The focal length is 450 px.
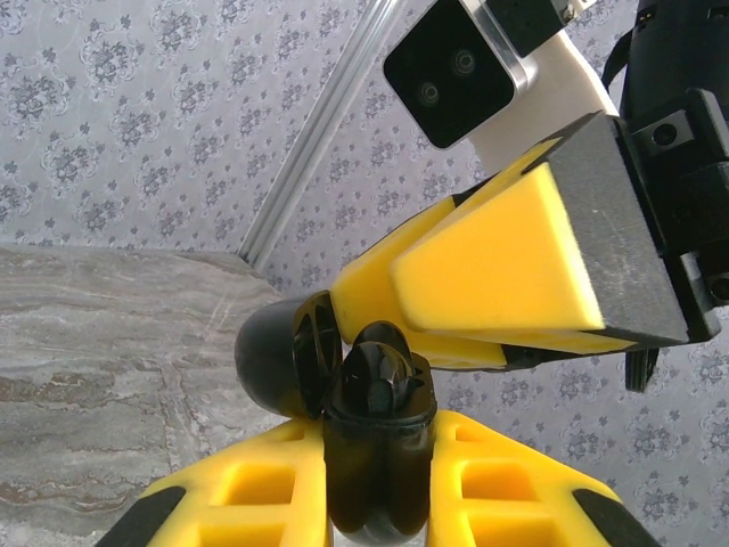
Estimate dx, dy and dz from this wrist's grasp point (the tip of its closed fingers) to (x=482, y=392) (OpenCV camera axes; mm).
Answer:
(176, 152, 612)

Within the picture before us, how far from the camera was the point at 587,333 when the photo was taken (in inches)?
3.58

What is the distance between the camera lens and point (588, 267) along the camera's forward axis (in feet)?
0.29

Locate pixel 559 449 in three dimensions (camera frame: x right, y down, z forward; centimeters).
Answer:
(28.0, 25.9, 65.4)

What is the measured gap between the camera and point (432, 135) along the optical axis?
17.4cm

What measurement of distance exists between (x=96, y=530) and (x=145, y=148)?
0.47 meters

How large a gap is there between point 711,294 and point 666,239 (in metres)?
0.02

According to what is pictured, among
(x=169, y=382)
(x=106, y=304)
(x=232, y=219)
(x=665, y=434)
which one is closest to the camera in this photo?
(x=169, y=382)

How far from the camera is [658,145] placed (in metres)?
0.13

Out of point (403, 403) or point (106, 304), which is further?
point (106, 304)

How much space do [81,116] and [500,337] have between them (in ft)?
1.91

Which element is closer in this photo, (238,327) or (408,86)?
(408,86)

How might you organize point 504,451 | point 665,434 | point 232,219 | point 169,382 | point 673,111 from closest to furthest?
point 504,451 → point 673,111 → point 169,382 → point 665,434 → point 232,219

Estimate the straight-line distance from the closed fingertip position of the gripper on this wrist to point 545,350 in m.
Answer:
0.08

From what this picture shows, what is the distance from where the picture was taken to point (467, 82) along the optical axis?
0.16 meters

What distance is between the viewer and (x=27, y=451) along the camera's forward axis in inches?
12.38

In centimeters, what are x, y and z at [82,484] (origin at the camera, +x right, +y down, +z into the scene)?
(-20.5, 15.0, 31.5)

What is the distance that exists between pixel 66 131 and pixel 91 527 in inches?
16.83

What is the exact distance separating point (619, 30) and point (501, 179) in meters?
0.62

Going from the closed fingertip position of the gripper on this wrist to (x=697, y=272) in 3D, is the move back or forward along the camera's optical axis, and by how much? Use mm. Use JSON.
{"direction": "forward", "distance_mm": 31}

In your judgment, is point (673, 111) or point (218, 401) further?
point (218, 401)

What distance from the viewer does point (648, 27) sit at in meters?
0.18

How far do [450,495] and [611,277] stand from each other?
5.9cm

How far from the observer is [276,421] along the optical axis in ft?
1.59

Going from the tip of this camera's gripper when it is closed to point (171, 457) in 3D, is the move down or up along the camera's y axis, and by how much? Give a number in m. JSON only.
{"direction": "down", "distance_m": 0.120}

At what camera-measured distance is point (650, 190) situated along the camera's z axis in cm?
12.6

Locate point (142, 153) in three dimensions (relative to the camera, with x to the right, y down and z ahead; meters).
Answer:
(-0.306, -0.163, 0.598)
